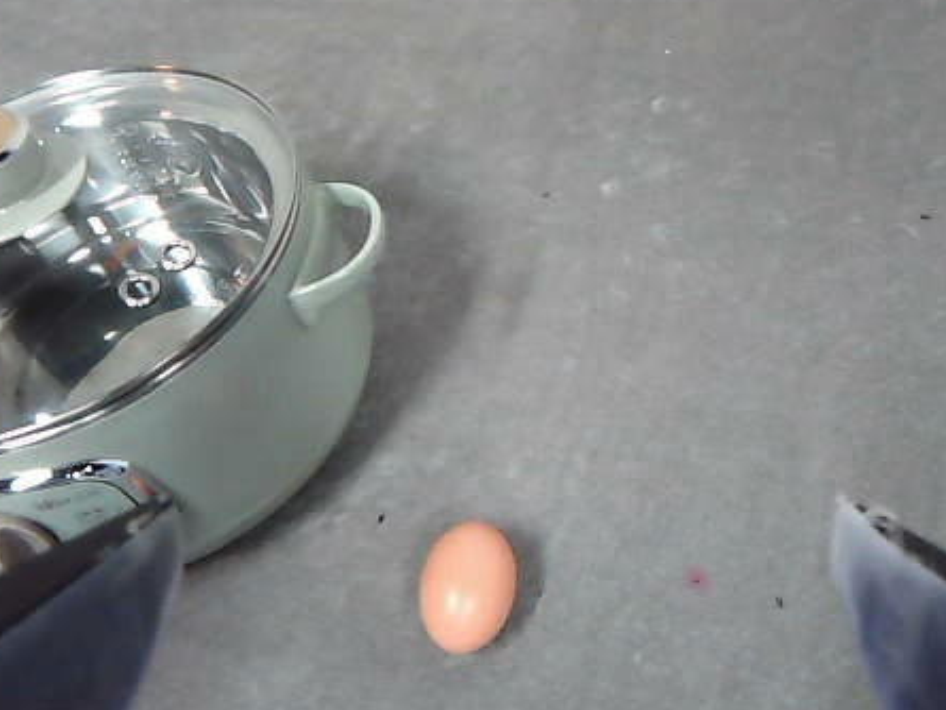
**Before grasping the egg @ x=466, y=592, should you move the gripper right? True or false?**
false

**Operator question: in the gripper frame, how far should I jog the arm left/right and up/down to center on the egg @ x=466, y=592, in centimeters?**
left 3, then down 18

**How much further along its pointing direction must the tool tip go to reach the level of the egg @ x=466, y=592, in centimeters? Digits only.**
23

